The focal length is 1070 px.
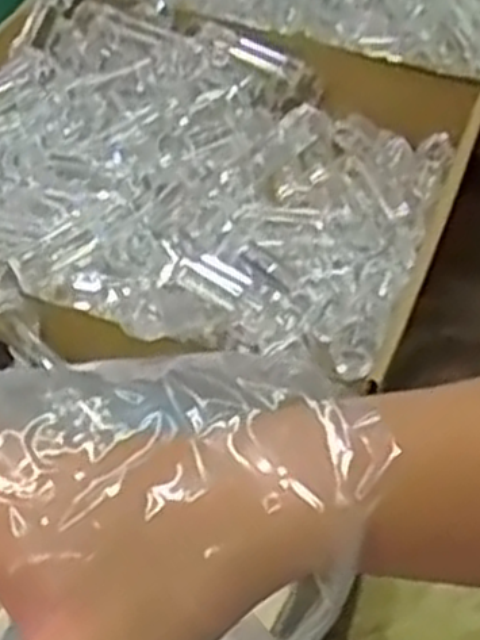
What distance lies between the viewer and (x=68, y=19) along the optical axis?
724mm

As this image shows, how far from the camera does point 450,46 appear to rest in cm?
75.4

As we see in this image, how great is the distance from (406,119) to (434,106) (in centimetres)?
2.0

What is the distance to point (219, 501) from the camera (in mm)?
235

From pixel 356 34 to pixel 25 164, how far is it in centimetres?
29.4

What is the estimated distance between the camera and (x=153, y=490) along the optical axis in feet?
0.76

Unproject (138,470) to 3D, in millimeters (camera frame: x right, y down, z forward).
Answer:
(-22, 33, 233)

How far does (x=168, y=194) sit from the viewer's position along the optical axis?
642 mm

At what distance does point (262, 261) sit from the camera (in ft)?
1.81

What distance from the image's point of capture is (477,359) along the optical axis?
92.2cm

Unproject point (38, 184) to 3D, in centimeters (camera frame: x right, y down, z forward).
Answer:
(-10.8, -7.2, 57.7)

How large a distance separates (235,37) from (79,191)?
20.3cm

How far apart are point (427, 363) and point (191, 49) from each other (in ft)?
1.10

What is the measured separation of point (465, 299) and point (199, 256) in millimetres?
411

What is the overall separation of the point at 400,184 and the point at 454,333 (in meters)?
0.27

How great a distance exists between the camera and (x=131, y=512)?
0.756 ft

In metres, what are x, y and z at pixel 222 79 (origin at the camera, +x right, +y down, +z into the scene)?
(-0.012, -0.154, 0.713)

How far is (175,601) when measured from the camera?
0.749 feet
